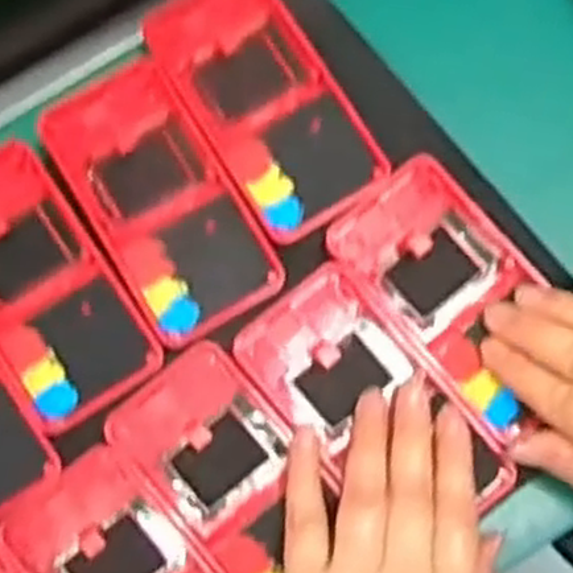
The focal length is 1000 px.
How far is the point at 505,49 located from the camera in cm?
51.7

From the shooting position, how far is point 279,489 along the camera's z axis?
41.5cm

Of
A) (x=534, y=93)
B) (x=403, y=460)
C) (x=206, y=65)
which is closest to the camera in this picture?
(x=403, y=460)

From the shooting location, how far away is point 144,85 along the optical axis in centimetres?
46.3

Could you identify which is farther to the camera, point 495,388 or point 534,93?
point 534,93

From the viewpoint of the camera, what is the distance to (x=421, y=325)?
0.441 meters

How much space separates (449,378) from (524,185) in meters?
0.134

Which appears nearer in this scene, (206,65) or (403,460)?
(403,460)

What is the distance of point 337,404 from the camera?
433 millimetres

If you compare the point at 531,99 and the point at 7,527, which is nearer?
the point at 7,527

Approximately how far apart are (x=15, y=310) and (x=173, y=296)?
0.071m

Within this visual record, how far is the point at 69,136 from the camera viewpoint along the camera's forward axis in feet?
1.500

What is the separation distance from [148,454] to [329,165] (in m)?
0.151

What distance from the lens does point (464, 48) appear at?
1.700 feet

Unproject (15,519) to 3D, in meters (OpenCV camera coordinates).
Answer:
(-0.114, 0.098, 0.412)

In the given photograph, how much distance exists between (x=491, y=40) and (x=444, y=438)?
0.216 metres

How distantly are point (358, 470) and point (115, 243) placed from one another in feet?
0.482

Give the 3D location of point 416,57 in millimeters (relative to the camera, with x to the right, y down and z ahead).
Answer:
(66, -115, 518)

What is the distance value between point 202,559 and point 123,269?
0.130 meters

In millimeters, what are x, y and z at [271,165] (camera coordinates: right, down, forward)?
(-7, -54, 455)

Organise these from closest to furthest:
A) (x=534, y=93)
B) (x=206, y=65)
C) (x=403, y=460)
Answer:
(x=403, y=460) < (x=206, y=65) < (x=534, y=93)

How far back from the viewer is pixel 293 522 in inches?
15.80

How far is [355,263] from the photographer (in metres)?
0.442
